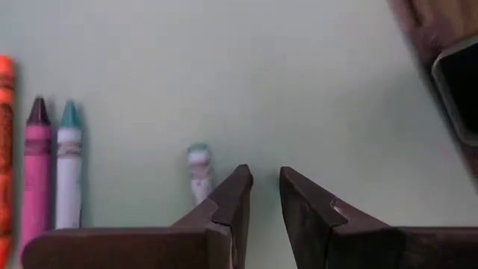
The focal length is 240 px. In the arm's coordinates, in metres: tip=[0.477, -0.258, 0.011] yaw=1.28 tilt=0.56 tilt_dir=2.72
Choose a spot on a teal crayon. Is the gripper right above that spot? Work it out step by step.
Teal crayon: pixel (69, 175)
Spot straight below the gripper: (261, 179)
Error right in the image ≈ -0.085 m
Error up in the image ≈ 0.002 m
Image right, in the arm's axes = (cos(yaw), sin(yaw)) = (cos(1.28), sin(1.28)) = (0.287, 0.958)
Image up, in the arm's axes = (-sin(yaw), cos(yaw)) = (-0.958, 0.287)
Move = error right × image right + error up × image up = -0.085 × (0.287, 0.958) + 0.002 × (-0.958, 0.287) = (-0.026, -0.081) m
New position = tip + move = (0.477, -0.258) + (-0.026, -0.081) = (0.451, -0.339) m
Distance to move = √((-0.026)² + (-0.081)²) = 0.085 m
Lined up (within 0.02 m)? 0.085 ≥ 0.02, so no
